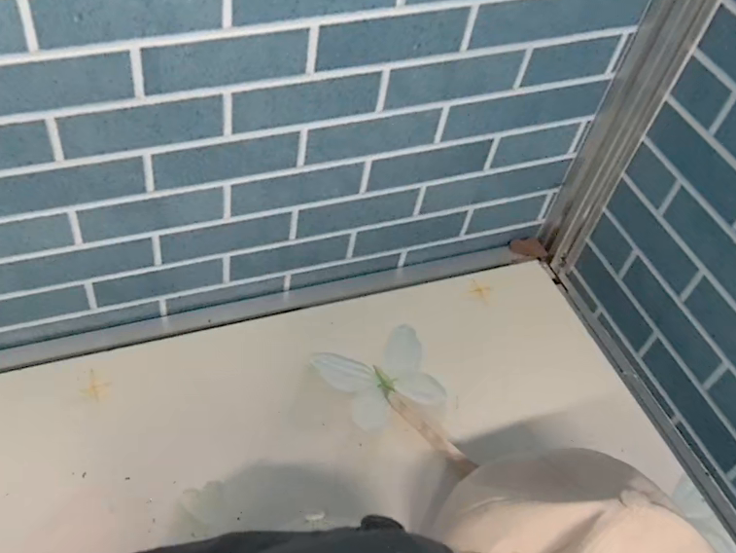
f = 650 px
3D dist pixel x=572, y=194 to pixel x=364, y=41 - 31.5 centimetres.
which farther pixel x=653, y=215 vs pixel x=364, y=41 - Pixel x=653, y=215.
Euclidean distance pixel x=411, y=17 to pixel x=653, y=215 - 33.3 centimetres.
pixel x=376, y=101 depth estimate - 53.9 centimetres.
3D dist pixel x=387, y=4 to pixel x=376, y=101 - 7.7 centimetres.
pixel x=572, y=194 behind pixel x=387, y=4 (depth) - 23.9 centimetres.
